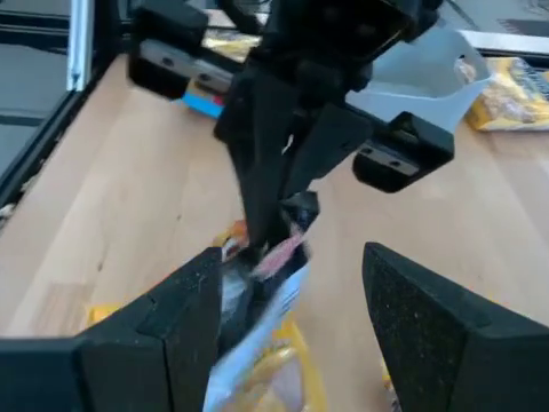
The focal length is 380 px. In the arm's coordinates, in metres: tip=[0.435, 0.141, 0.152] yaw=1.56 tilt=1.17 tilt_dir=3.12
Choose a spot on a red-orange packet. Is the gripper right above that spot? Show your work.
Red-orange packet: pixel (291, 223)
Spot straight below the gripper: below the picture
Error right in the picture ≈ 0.007 m
Error up in the picture ≈ 0.045 m
Picture right, in the arm's axes = (cos(yaw), sin(yaw)) = (cos(1.56), sin(1.56)) = (0.011, 1.000)
Picture up, in the arm's axes = (-sin(yaw), cos(yaw)) = (-1.000, 0.011)
Move = error right * picture right + error up * picture up = 0.007 * (0.011, 1.000) + 0.045 * (-1.000, 0.011) = (-0.045, 0.007) m
New position = tip + move = (0.435, 0.141) + (-0.045, 0.007) = (0.390, 0.148) m
Length of the move = sqrt((-0.045)^2 + 0.007^2) = 0.046 m
Lined up (within 0.02 m)? 0.046 >= 0.02, so no
